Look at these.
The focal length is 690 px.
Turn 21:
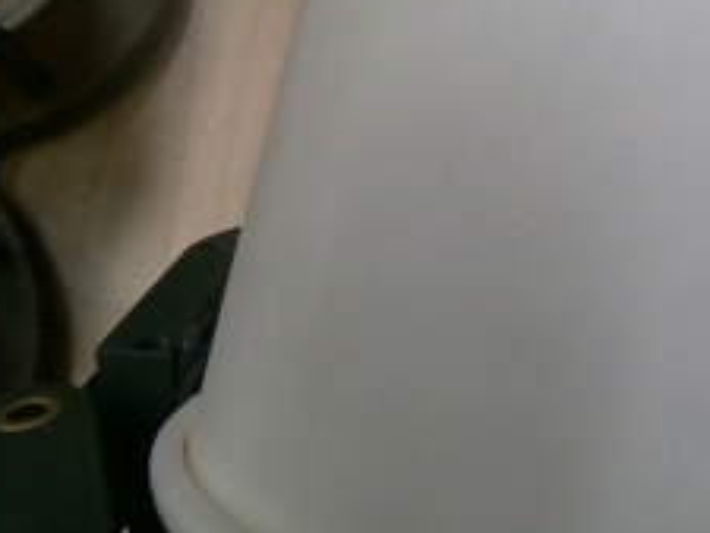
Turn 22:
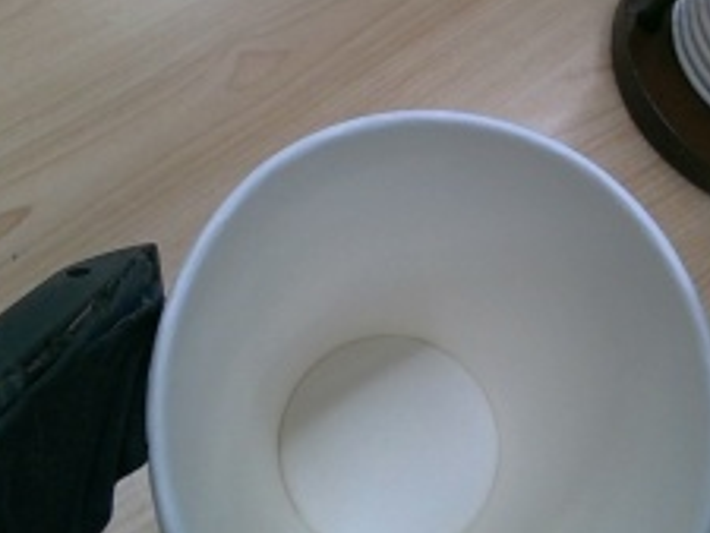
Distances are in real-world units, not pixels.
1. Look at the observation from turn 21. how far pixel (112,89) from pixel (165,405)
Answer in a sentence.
Pixel (165,405) lies at a distance from pixel (112,89) of about 113 mm.
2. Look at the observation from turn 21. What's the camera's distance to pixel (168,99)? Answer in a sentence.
The z-distance from the camera to pixel (168,99) is 173 mm.
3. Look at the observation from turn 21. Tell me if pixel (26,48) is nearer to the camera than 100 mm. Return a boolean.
False
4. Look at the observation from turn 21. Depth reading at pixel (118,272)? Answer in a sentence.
Pixel (118,272) appears at a camera distance of 164 mm.
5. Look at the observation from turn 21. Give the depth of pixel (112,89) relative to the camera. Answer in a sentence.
The distance between the lens and pixel (112,89) is 168 mm.
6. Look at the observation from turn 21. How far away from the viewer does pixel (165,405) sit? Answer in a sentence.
The range from the camera to pixel (165,405) is 77 mm.
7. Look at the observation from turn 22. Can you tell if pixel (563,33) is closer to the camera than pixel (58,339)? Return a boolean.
False
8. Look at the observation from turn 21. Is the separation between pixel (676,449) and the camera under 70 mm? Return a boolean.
True
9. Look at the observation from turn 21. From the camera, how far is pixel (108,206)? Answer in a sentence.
The camera sees pixel (108,206) at a depth of 167 mm.
